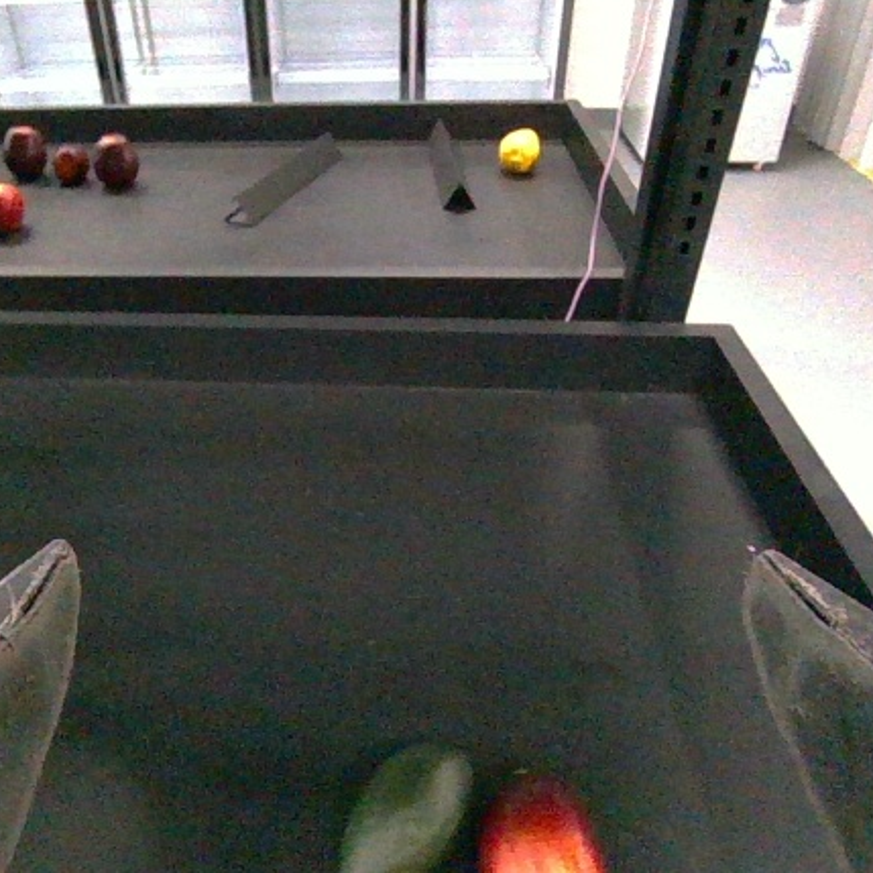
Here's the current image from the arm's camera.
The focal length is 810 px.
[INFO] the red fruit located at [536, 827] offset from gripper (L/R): right: 3.6 inches
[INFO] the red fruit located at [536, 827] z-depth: 16.5 inches
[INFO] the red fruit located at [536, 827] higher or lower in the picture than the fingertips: lower
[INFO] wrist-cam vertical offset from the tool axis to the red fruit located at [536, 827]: down: 13.2 inches
